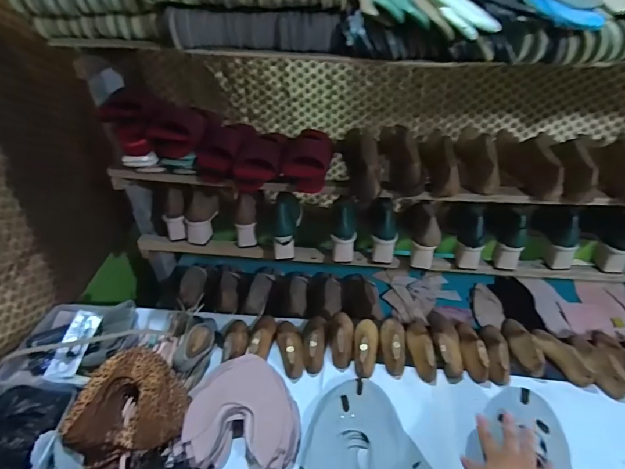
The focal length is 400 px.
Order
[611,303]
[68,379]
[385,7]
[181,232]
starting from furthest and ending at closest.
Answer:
[611,303] > [181,232] > [68,379] > [385,7]

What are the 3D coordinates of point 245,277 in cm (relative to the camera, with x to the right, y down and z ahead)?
(-19.0, 12.3, 113.0)

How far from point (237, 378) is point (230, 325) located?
18.4 centimetres

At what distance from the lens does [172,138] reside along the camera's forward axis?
30.98 inches

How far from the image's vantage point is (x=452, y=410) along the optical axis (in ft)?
2.474

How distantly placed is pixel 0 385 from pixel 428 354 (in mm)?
809

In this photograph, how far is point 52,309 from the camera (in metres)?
0.886

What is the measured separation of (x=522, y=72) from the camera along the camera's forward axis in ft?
3.190

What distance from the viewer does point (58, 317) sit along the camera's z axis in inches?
34.27

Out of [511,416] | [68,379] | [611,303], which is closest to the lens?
[511,416]

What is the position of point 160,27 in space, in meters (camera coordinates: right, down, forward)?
(-0.252, -0.343, 0.660)

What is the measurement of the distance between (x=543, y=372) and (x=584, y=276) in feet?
0.920

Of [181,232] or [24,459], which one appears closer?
[24,459]

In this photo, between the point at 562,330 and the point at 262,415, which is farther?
the point at 562,330

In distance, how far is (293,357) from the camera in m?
0.785

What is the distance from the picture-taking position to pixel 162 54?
1072mm

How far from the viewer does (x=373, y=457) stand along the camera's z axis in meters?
0.665

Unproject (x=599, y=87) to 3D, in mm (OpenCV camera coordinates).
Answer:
(696, -357, 965)

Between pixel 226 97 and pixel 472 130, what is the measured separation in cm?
67.0

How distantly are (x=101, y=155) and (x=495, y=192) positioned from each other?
0.974 m

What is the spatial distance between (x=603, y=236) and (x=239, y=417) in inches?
35.21

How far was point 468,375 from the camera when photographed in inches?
31.65
